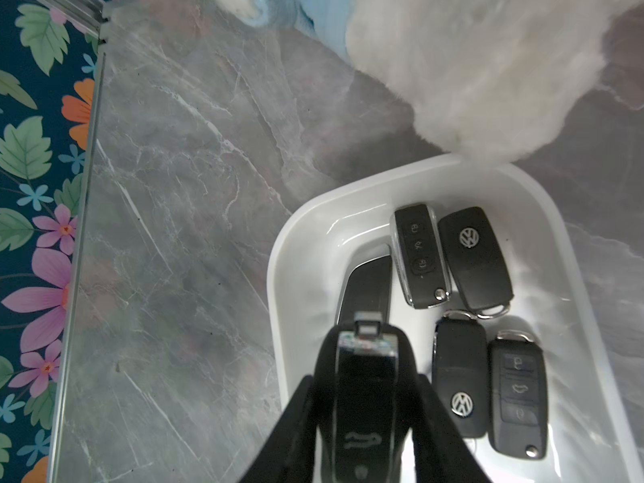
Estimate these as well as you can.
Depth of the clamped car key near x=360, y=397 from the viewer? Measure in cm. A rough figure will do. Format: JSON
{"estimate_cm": 8}
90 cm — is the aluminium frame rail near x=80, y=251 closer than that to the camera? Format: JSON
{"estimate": true}
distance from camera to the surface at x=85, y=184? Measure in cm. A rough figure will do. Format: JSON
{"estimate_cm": 37}
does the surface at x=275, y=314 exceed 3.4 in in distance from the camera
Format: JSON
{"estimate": true}
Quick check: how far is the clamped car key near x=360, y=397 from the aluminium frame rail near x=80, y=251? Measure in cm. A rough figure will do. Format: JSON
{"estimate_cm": 41}
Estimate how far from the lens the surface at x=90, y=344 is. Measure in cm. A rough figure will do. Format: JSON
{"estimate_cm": 34}
